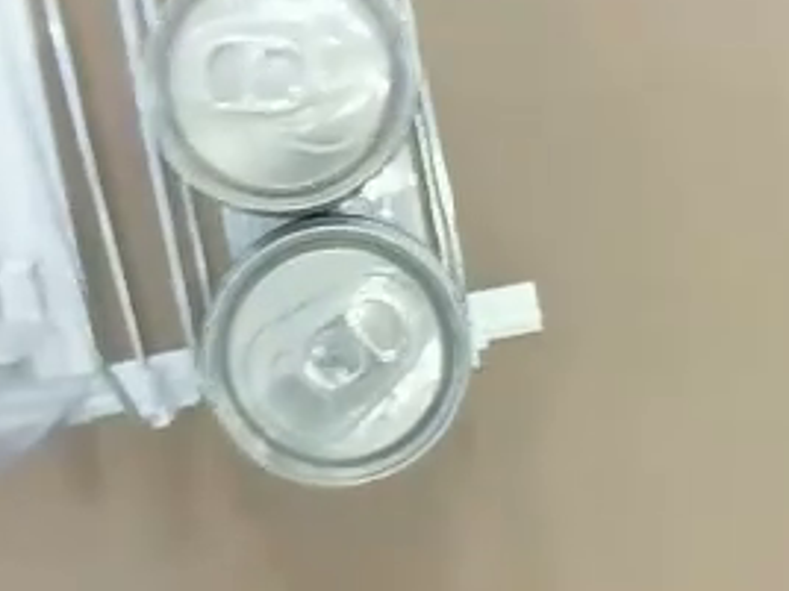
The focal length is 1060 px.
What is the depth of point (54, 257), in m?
0.36
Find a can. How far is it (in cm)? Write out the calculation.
Position in the image: (281, 72)
Endpoints: (155, 125), (405, 37)
Span in the image = sqrt((405 - 155)^2 + (125 - 37)^2) = 265 px
Physical span ≈ 5.3 cm
Depth = focal length * physical span / span in the image = 1060 * 5.3 / 265 = 21.2 cm
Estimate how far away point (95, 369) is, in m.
0.36
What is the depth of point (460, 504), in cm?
37.4
